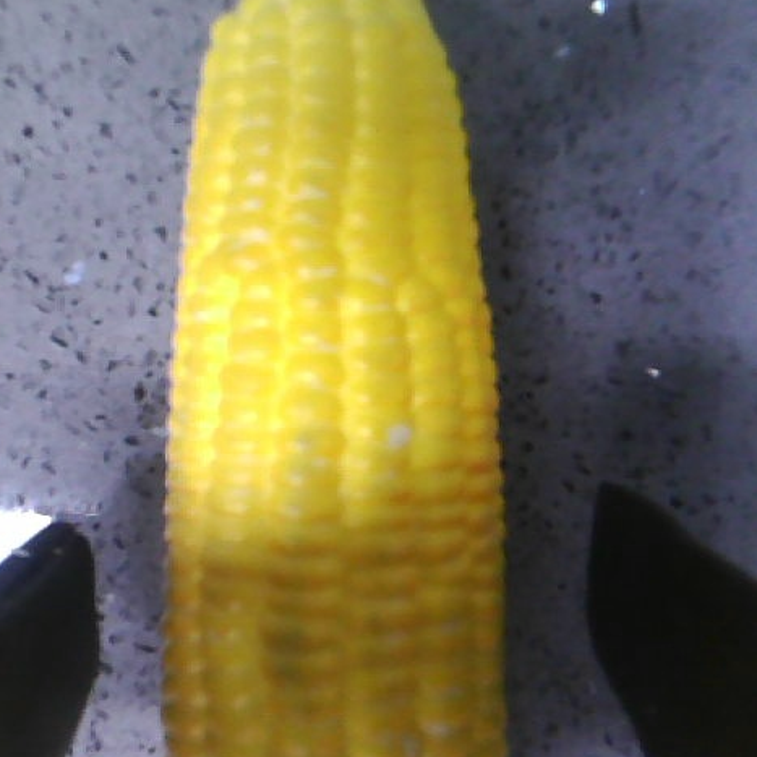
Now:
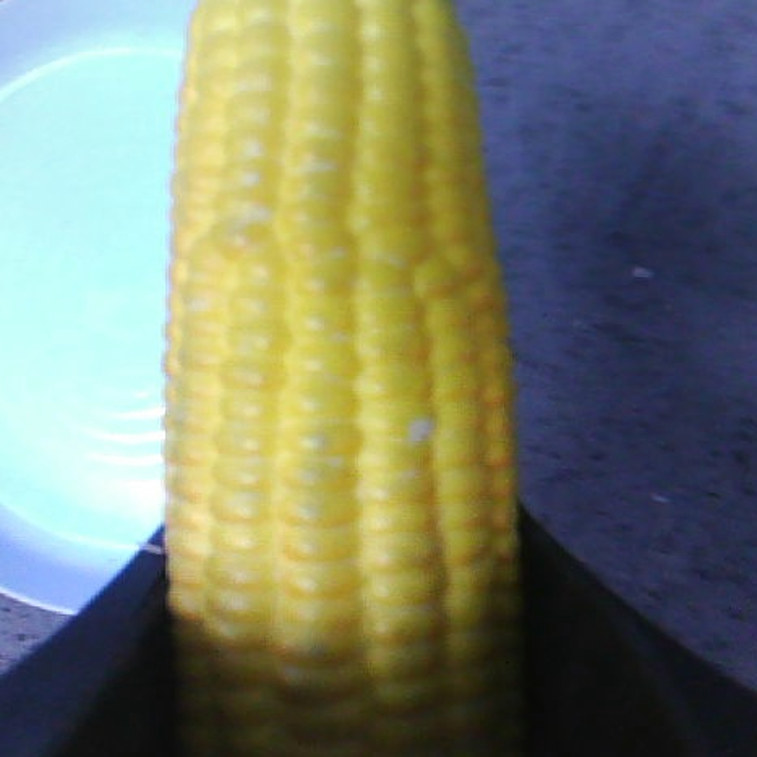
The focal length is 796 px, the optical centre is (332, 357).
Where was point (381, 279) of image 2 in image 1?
moved
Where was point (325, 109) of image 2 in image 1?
moved
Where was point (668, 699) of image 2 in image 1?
on the gripper
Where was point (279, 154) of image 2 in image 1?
moved
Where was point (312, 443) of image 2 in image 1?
moved
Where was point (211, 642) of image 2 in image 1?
on the gripper
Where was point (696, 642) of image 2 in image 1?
out of view
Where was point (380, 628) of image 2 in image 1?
moved
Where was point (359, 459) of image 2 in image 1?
moved
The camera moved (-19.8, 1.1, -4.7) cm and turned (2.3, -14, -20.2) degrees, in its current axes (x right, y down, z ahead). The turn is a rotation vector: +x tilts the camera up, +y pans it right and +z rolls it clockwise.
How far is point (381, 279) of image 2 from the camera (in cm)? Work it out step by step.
In image 1: it moved, so can't triangulate
Depth ~ 8.6 cm
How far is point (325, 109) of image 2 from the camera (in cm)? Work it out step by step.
In image 1: it moved, so can't triangulate
Depth ~ 8.8 cm
